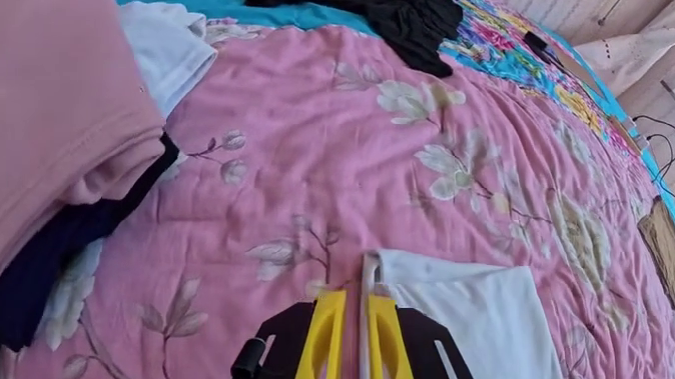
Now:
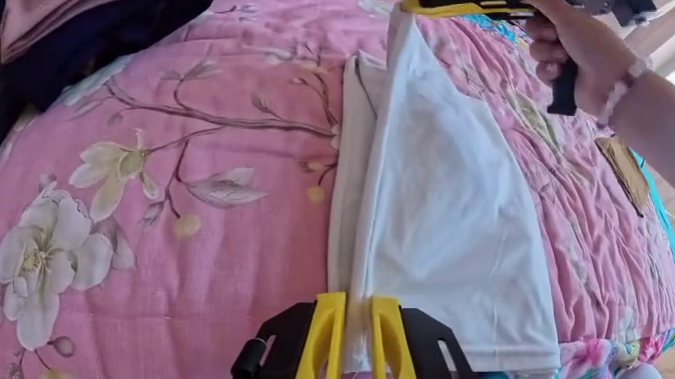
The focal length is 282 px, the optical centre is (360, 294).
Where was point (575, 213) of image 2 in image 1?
[605, 373]
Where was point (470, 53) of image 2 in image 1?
[513, 154]
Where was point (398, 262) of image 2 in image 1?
out of view
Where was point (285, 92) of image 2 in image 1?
hidden
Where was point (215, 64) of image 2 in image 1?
[199, 296]
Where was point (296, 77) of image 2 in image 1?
hidden
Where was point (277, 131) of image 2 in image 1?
out of view
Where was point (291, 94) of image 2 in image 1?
hidden
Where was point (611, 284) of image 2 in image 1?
out of view
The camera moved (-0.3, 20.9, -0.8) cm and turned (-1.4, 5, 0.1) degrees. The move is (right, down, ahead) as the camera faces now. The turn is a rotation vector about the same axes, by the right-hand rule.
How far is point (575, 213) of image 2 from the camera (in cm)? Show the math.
Match in image 1: (605, 373)
Lens distortion: too large to triangulate
Depth ≈ 31.0 cm
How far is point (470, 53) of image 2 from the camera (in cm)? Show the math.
Match in image 1: (513, 154)
Lens distortion: too large to triangulate
Depth ≈ 35.7 cm
